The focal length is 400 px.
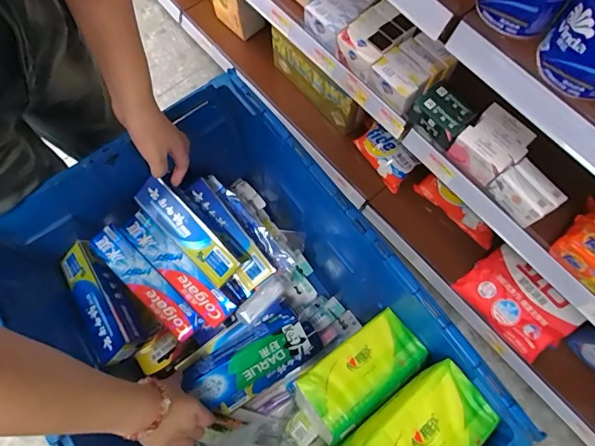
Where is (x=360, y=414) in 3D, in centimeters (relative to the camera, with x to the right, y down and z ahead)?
(7.4, 22.5, 46.4)

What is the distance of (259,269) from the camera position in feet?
1.99

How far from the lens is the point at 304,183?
55.0cm

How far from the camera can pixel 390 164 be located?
108.7 centimetres

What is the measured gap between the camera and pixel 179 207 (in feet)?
1.92

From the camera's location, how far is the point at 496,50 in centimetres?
52.4

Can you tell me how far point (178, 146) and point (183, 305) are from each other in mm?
232

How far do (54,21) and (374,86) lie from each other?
1.825 feet

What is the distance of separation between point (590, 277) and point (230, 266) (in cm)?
60.5

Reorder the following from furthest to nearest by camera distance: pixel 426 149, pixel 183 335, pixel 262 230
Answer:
1. pixel 426 149
2. pixel 262 230
3. pixel 183 335

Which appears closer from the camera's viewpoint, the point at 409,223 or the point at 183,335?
the point at 183,335

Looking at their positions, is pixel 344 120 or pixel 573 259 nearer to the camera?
pixel 573 259

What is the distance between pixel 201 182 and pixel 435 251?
712 mm

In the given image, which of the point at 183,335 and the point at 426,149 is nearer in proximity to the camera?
the point at 183,335

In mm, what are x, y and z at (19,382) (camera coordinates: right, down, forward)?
(-193, 111, 278)

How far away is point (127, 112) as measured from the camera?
42.7 centimetres

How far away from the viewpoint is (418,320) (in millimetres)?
497

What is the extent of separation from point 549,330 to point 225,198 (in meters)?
0.82

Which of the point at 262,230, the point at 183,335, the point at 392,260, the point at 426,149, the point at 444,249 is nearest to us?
the point at 392,260

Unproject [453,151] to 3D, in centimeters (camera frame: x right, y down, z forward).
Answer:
(30.0, -13.7, 75.6)

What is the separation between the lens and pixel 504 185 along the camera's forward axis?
2.321 feet

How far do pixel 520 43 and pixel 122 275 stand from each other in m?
0.64

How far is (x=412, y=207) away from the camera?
1.14 meters
